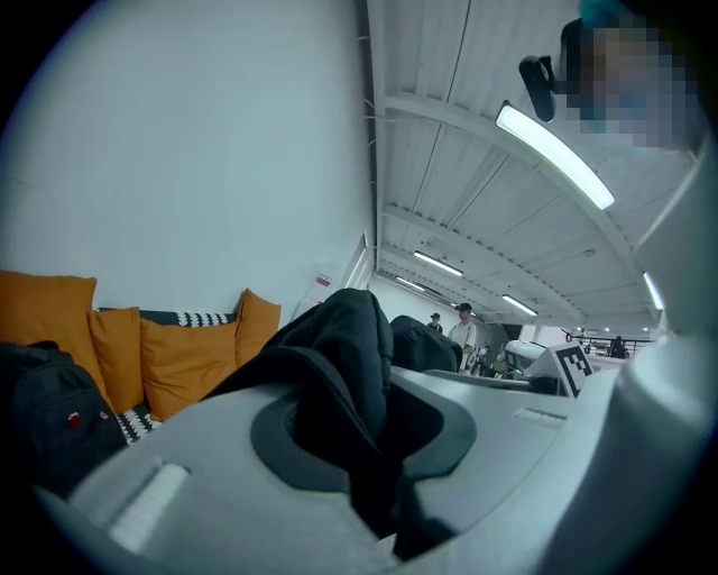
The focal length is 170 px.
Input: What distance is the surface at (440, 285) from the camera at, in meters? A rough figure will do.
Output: 5.5
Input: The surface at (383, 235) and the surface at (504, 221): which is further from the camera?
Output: surface at (383, 235)
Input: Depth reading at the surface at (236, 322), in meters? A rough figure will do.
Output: 0.9
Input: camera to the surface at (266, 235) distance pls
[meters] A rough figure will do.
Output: 1.0
